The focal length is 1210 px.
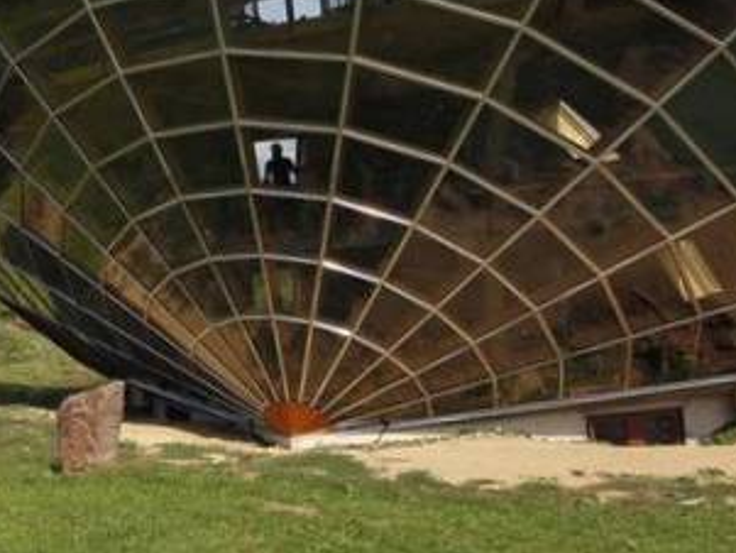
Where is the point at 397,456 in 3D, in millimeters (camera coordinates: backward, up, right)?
(-18127, -2597, 394)

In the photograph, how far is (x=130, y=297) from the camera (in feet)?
66.0

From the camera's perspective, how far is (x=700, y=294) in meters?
18.7

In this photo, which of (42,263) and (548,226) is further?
(42,263)

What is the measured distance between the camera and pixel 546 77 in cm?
1639

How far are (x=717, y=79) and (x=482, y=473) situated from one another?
6033mm

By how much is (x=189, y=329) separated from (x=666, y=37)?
28.2 feet

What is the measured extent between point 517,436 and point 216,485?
225 inches

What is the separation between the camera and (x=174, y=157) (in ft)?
58.5

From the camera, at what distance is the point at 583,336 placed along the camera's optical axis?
62.2 feet

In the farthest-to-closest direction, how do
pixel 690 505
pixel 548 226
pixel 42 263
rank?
pixel 42 263, pixel 548 226, pixel 690 505

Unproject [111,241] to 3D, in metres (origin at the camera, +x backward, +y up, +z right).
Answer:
(-19.36, 0.56, -4.15)

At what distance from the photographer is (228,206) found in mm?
18077

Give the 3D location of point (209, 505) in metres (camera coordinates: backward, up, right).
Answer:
(-14.51, -2.70, -1.89)

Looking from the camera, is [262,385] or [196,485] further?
[262,385]

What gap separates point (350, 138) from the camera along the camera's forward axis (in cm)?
1713

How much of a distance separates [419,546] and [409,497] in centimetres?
285

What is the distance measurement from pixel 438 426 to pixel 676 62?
7.02 metres

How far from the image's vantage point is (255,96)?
17.1 m

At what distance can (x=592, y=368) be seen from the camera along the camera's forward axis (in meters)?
19.3

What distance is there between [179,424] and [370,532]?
1100cm

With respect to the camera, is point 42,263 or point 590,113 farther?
point 42,263

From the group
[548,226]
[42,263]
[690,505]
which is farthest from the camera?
[42,263]
